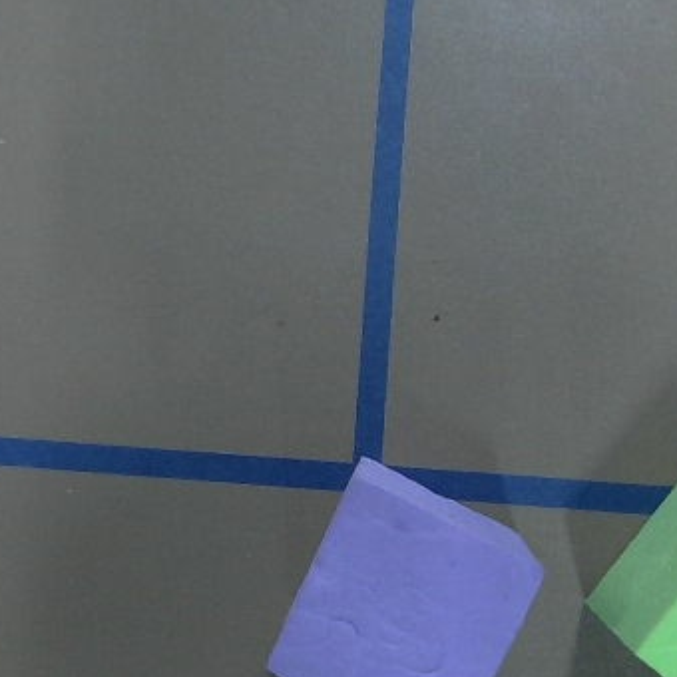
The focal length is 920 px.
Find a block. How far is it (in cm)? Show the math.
Pixel: (415, 596)
Opposite edges: (313, 564), (503, 659)
Size in pixels = √((503 − 313)² + (659 − 564)²) = 212 px
True size ≈ 5.9 cm
Distance = focal length × true size ÷ size in pixels = 920 × 5.9 ÷ 212 = 25.6 cm
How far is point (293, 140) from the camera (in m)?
0.329
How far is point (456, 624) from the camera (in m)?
0.258
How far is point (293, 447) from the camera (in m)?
0.322
